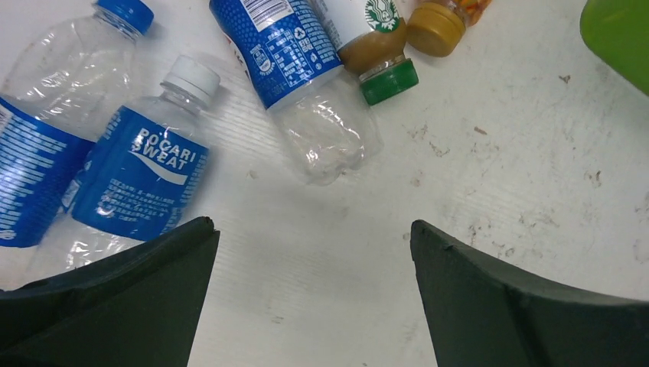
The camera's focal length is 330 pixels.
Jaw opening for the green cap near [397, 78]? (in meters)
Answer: 0.018 m.
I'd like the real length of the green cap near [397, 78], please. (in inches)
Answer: 1.5 in.
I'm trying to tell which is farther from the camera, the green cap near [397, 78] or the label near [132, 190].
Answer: The green cap.
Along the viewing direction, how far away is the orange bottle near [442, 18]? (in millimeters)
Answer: 226 mm.
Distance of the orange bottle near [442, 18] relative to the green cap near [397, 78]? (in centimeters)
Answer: 5.4 cm.
